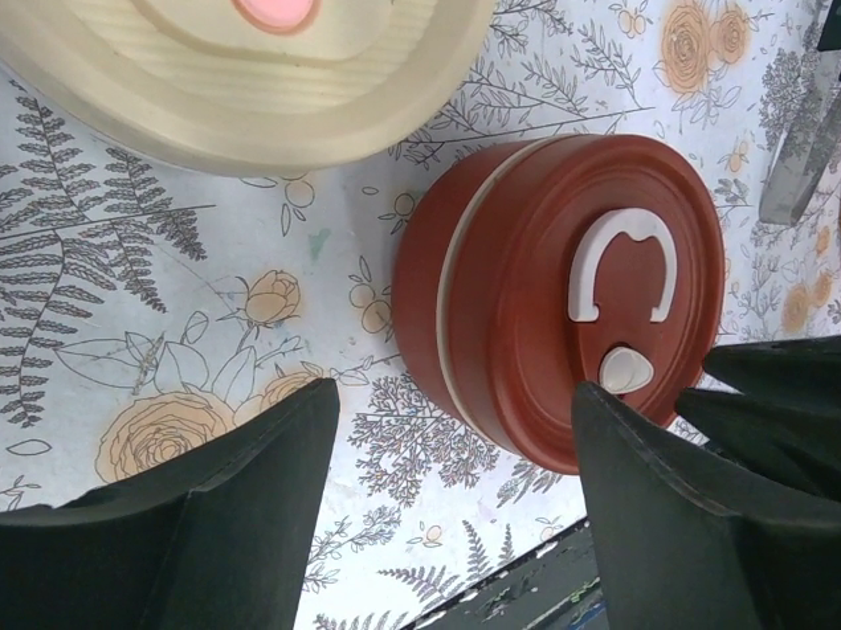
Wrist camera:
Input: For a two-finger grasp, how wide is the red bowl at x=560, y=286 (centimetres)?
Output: 12.4 centimetres
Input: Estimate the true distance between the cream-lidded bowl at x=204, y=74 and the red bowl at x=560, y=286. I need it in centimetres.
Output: 10.8 centimetres
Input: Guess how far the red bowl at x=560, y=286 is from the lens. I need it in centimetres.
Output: 17.2 centimetres
